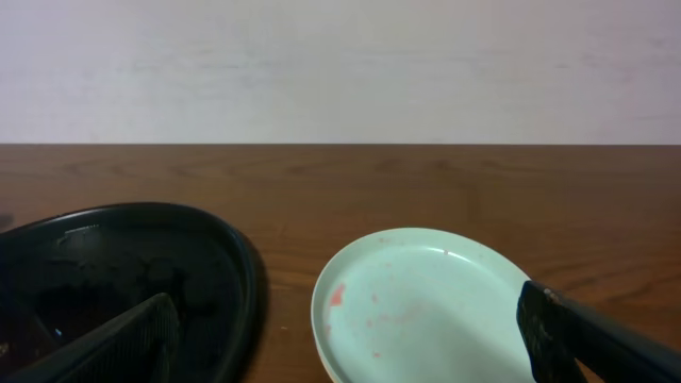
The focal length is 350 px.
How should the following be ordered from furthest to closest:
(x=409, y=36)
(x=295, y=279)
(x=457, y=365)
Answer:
1. (x=409, y=36)
2. (x=295, y=279)
3. (x=457, y=365)

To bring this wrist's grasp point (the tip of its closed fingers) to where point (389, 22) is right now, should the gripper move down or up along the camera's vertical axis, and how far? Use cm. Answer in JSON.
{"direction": "up", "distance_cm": 28.0}

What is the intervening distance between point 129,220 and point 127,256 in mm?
62

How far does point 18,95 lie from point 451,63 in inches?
29.78

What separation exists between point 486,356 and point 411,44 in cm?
43.3

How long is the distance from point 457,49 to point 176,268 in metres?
0.481

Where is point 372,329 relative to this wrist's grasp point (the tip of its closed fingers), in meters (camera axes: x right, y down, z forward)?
(0.028, 0.076, 0.179)

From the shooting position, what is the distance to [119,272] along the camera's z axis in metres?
0.350

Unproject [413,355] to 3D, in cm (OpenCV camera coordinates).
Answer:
(5.6, 12.3, 25.4)

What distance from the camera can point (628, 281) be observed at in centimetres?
32.0

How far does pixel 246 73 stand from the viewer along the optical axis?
559 mm

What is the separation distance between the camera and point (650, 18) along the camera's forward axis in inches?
18.86

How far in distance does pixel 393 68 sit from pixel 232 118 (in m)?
0.285

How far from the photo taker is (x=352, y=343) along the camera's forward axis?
10.35 inches

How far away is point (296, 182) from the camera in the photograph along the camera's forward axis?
50.2 cm

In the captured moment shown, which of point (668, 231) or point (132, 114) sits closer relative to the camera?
point (668, 231)

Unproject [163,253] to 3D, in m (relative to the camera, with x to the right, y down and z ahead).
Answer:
(-0.189, 0.069, 0.372)

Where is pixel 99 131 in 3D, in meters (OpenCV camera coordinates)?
(-0.446, -0.110, 0.641)

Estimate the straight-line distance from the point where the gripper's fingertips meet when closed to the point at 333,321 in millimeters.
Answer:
196

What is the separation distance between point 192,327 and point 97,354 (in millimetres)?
251

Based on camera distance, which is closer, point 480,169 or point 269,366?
point 269,366

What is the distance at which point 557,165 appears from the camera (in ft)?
1.712

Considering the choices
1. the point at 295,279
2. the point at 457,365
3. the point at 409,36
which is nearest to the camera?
the point at 457,365

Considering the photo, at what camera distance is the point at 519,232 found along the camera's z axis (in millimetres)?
387

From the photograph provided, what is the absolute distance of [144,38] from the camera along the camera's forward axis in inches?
21.46

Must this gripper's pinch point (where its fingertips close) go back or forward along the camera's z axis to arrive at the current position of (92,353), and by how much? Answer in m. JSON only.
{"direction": "back", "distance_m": 0.029}
